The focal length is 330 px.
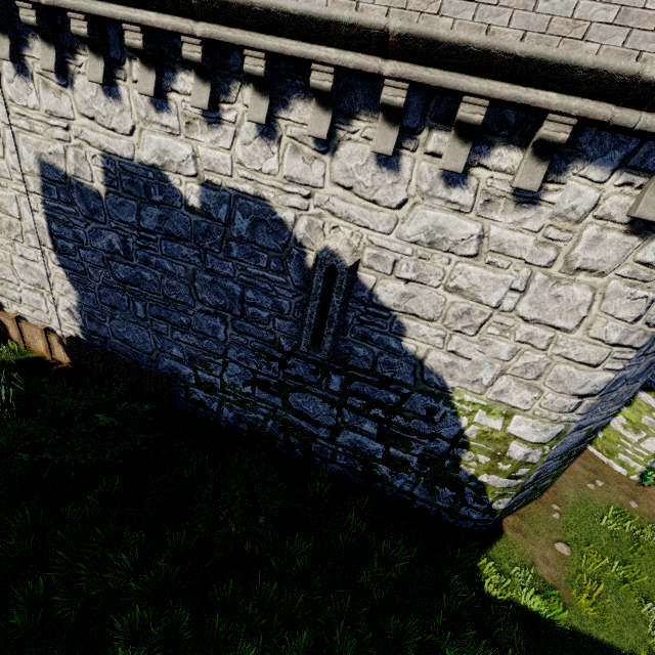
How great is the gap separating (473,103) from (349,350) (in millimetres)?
4312

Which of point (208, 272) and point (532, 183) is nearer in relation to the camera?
point (532, 183)

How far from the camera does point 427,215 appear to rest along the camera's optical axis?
16.6 ft

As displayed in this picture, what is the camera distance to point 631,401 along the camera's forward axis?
396 inches

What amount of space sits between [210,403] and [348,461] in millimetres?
3855

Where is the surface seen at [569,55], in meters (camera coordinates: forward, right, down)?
(3.45, 2.55, -2.86)

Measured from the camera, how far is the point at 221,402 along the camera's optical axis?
8453 millimetres

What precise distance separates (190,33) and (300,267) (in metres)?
3.62

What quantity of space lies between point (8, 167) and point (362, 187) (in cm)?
781

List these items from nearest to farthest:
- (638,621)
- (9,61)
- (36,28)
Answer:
(36,28) → (9,61) → (638,621)

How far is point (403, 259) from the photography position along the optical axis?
17.9ft

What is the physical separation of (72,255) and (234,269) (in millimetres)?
4381

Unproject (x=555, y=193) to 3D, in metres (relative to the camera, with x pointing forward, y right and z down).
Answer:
(4.45, 3.10, -1.82)

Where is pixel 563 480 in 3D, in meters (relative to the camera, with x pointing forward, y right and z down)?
(9.74, 7.02, 4.55)

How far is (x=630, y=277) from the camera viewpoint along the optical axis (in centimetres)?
462

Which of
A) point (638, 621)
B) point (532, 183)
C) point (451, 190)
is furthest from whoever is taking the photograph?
point (638, 621)

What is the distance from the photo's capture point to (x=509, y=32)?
3.55 metres

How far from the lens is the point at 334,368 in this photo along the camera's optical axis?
271 inches

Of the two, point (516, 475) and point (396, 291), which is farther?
point (516, 475)

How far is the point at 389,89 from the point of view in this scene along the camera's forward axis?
166 inches

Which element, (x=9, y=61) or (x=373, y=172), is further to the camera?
(x=9, y=61)

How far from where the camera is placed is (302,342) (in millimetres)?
6672

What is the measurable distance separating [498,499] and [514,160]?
6807mm
